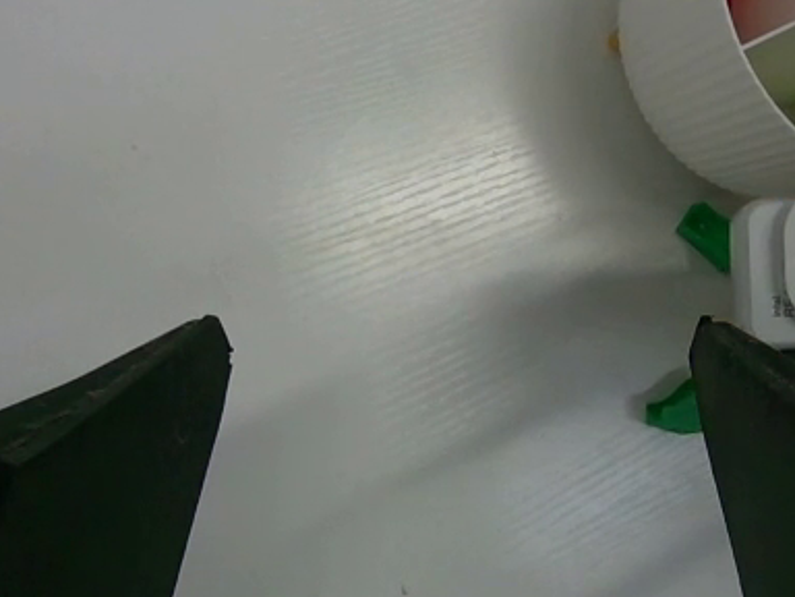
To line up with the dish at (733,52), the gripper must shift right.
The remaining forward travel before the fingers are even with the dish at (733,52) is 5.6 inches.
